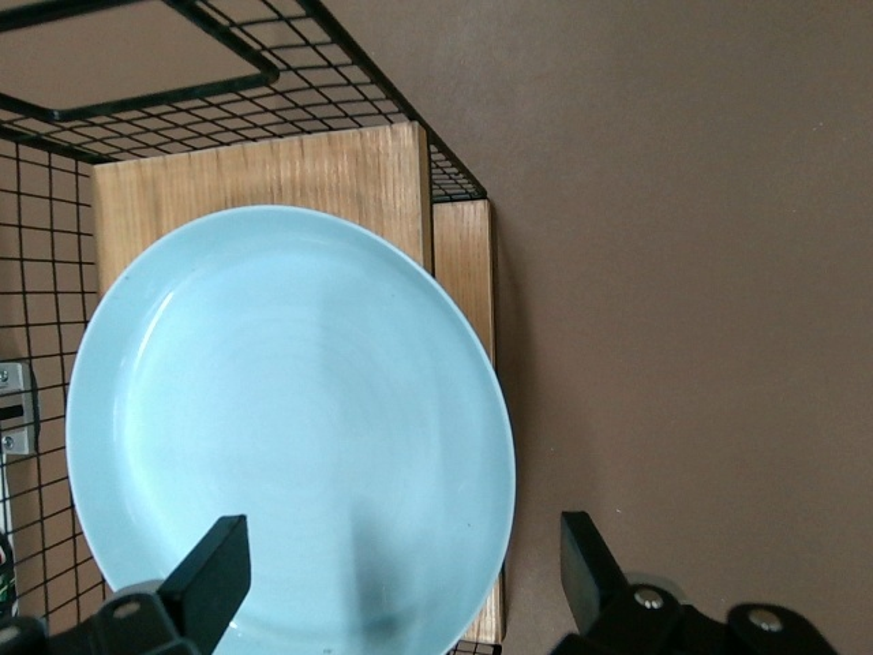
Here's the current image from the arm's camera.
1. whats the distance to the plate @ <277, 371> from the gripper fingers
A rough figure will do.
8 cm.
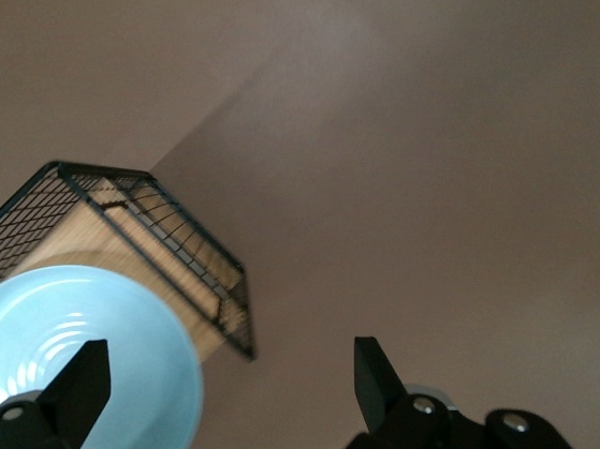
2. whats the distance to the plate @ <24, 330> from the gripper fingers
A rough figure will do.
22 cm.
